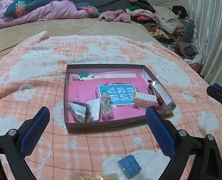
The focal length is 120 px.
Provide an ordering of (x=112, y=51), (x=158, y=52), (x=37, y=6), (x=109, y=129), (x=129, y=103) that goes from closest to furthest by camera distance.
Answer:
(x=109, y=129), (x=129, y=103), (x=112, y=51), (x=158, y=52), (x=37, y=6)

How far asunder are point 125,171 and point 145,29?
5.408 ft

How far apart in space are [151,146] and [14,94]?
404 mm

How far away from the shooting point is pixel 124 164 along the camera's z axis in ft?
0.643

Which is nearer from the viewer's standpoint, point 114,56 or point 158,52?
point 114,56

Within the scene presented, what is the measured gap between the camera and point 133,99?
12.28 inches

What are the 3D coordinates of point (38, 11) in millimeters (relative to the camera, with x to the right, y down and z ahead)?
(-806, -879, 936)

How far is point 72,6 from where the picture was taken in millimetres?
1107

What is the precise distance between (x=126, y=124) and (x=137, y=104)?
74mm

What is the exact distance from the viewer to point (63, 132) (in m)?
0.240

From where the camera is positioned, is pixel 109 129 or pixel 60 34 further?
pixel 60 34

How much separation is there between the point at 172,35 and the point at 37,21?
1.920m

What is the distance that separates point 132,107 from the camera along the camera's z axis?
0.332 metres

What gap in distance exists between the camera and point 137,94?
323mm

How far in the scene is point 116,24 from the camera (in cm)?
115.7

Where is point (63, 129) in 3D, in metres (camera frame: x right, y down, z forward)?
(-0.106, 0.094, 0.246)

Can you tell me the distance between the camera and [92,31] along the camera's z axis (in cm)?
84.9

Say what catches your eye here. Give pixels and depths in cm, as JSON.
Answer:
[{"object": "shallow dark box", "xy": [108, 126], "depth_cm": 26.1}, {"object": "white hair clip", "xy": [145, 100], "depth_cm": 31.4}, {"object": "blanket", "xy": [1, 107], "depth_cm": 22.8}, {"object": "small blue square case", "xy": [129, 166], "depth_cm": 19.5}]
